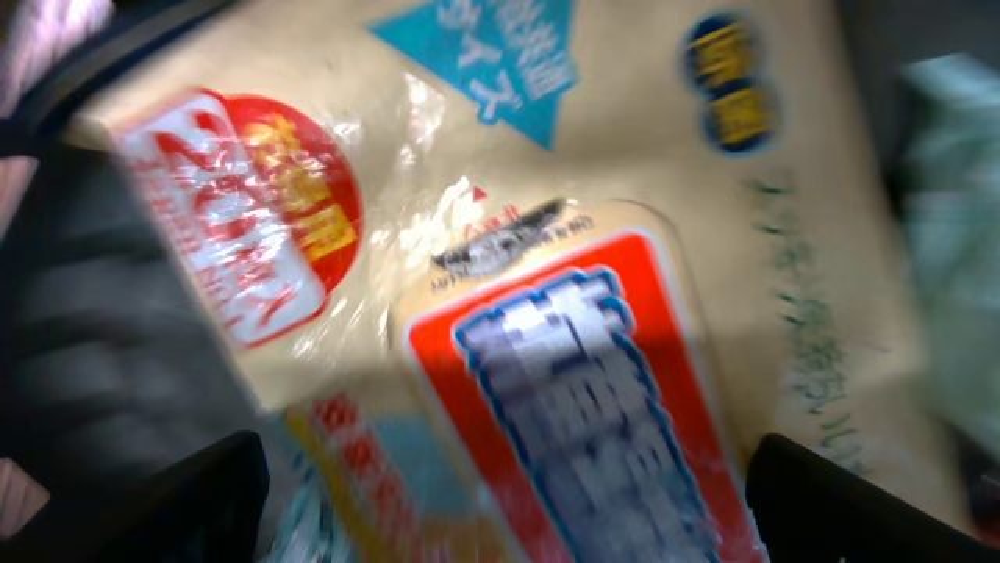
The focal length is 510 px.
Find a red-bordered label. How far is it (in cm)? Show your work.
Location: (247, 185)
Edges: (197, 91), (318, 311)
Span in pixels = √((318 − 197)² + (311 − 91)²) = 251 px
Physical span ≈ 3.7 cm
Depth = focal length × physical span / span in pixels = 510 × 3.7 / 251 = 7.5 cm
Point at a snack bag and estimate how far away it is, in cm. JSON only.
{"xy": [457, 180], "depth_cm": 7.5}
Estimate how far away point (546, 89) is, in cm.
7.2
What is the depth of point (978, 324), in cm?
8.3
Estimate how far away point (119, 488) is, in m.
0.14
